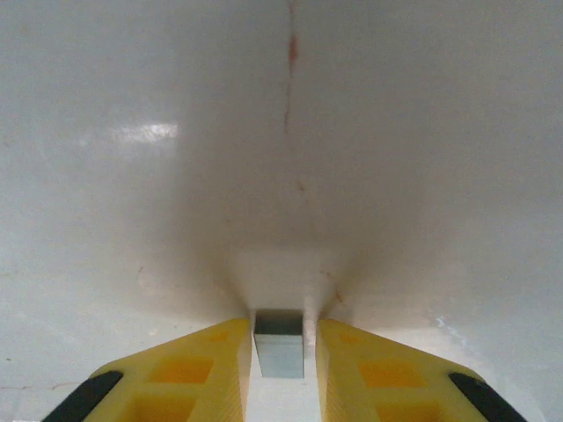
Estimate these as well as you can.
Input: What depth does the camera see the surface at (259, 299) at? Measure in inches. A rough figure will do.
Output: About 3 in.
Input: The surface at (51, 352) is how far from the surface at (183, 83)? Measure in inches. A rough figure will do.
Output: About 4 in.
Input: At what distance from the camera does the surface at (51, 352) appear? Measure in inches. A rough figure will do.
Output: About 5 in.
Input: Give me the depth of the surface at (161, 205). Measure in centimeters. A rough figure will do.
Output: About 7 cm.
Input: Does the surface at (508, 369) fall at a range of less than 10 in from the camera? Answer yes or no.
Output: Yes.
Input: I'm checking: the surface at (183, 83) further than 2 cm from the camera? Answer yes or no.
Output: Yes.
